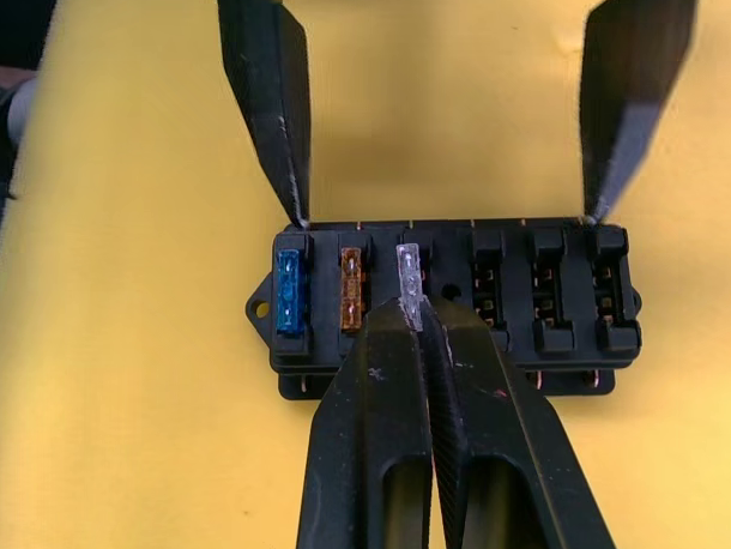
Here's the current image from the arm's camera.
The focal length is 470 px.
Operator: Point to the black fuse box, then give the depth in metres.
Robot: (491, 302), 0.118 m
Operator: If you measured straight from the point at (132, 529) to the point at (598, 175) with a ruler, what would you get?
Robot: 0.152 m.
Operator: Locate an amber fuse and estimate the distance from the camera (metres).
Robot: (351, 293), 0.115 m
Operator: Locate the grey fuse with one point.
Robot: (409, 270)
Operator: Say how far the point at (227, 7) is from the point at (322, 430).
Robot: 0.092 m.
